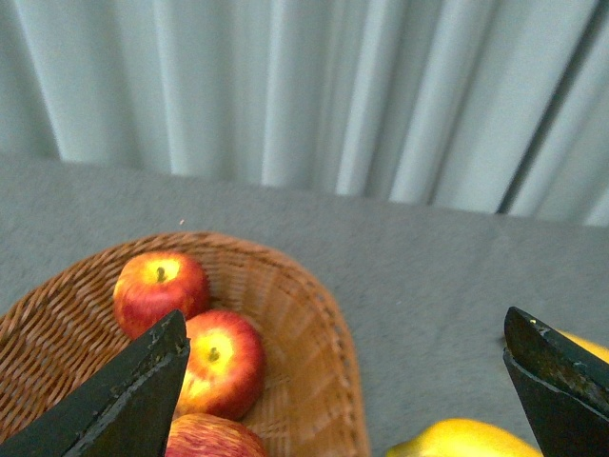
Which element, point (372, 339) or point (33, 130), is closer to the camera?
point (372, 339)

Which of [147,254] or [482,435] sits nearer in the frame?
[482,435]

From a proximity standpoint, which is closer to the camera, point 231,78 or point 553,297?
point 553,297

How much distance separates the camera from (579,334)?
1.270ft

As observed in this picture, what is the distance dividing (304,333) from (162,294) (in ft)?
0.360

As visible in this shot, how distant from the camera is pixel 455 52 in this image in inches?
17.27

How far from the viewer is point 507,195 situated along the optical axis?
0.566m

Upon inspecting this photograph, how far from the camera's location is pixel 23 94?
53.7 centimetres

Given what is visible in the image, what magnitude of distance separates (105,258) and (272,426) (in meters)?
0.187

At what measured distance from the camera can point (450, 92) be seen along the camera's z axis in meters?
0.470

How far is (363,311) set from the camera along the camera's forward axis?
380 millimetres

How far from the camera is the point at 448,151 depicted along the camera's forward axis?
1.771 feet

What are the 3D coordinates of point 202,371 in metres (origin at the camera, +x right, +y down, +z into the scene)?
(-0.062, 0.084, 0.232)

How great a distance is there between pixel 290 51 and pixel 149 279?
32.1 cm

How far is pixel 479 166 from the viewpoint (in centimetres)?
53.5

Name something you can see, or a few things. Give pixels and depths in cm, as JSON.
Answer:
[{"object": "apples", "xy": [160, 285], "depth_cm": 26.9}]

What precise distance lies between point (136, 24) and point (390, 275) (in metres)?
0.433

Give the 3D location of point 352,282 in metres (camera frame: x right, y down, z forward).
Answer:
(0.053, 0.052, 0.413)
